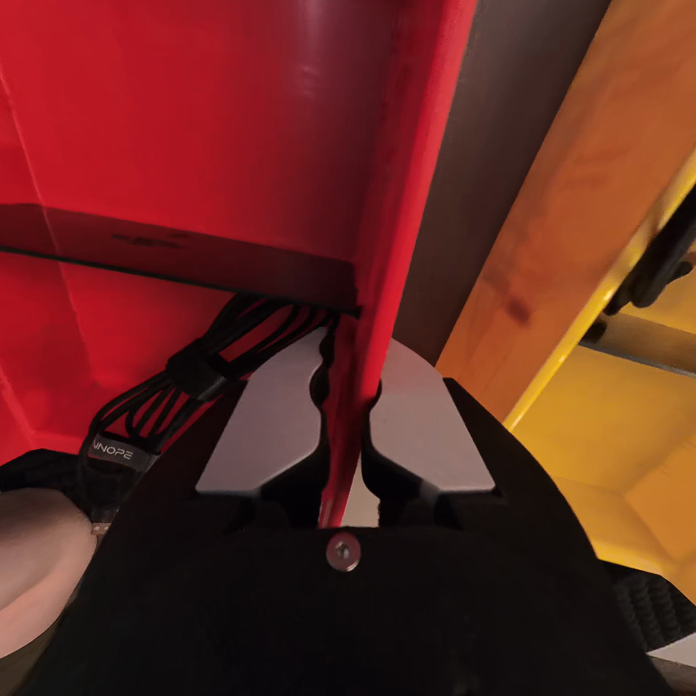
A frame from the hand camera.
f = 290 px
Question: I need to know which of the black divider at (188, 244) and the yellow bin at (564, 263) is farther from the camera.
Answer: The black divider

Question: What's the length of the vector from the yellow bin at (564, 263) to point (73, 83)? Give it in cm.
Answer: 22.4 centimeters

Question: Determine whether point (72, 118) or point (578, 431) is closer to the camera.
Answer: Point (72, 118)

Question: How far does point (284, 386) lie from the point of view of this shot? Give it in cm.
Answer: 9.3 centimeters

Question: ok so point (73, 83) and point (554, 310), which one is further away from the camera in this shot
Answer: Point (73, 83)

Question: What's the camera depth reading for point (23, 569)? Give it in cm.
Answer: 23.5 centimeters

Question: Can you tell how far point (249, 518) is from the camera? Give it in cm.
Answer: 6.3 centimeters

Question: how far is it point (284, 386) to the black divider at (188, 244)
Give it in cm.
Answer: 9.7 centimeters

